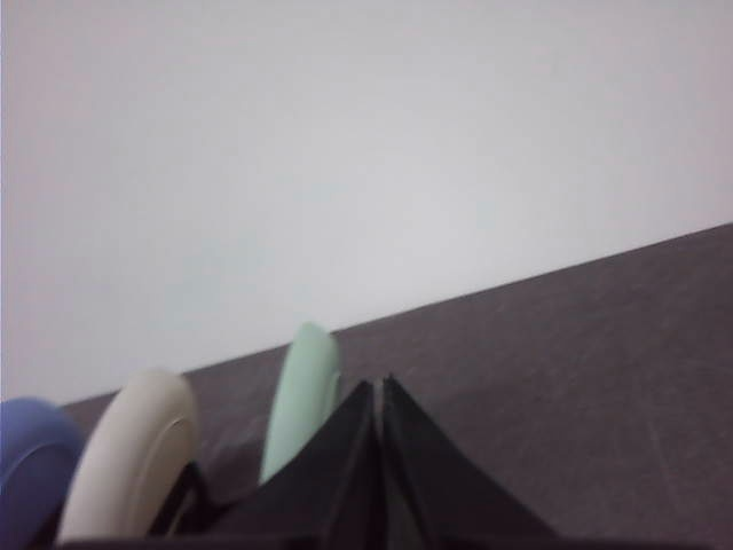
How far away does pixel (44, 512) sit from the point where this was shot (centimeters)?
Its depth is about 45.5 centimeters.
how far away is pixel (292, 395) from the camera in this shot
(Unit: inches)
It's 12.8 inches away.
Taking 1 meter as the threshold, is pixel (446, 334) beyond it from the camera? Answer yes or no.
no
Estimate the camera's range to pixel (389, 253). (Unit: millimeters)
Estimated at 780 millimeters.
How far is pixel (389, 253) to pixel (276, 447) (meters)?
Roughly 0.495 meters in a straight line.
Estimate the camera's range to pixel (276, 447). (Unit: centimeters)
It's about 31.0 centimeters away.
